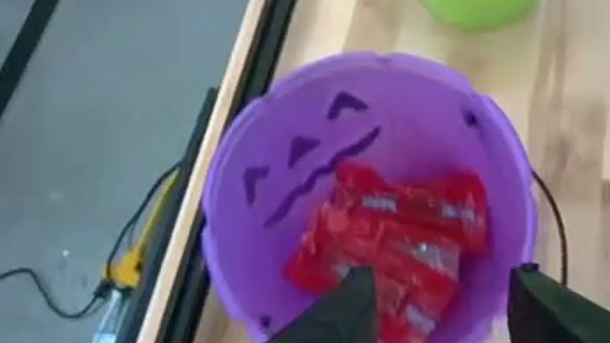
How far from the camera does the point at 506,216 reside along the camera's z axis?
0.316 metres

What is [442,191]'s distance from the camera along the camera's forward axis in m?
0.399

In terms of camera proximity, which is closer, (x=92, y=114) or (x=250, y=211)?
(x=250, y=211)

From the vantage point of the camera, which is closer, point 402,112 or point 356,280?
point 356,280

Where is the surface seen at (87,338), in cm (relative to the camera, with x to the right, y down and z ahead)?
(-48.3, 37.9, 136.4)

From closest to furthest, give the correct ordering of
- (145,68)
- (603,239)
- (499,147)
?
(499,147), (603,239), (145,68)

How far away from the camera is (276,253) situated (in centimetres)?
39.2

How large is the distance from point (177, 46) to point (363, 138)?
1.317m

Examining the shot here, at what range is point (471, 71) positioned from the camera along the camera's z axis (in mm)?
456

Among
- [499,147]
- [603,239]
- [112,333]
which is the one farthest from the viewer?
[112,333]

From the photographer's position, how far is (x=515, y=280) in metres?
0.099

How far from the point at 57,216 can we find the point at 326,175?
4.117 feet

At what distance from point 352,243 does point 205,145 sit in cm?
15.2

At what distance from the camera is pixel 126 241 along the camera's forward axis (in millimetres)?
1434

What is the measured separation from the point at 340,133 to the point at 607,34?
244 mm

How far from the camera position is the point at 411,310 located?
1.241 ft

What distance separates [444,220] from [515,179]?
104 millimetres

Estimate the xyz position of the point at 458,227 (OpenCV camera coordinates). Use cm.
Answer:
(10.6, 3.8, 38.3)

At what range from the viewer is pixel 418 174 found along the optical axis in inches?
16.19

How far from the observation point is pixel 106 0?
174.2cm

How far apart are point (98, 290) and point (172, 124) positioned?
0.440m

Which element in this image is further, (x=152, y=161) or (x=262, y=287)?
(x=152, y=161)

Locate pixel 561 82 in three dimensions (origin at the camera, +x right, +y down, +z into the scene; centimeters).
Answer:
(20.4, -7.2, 43.4)
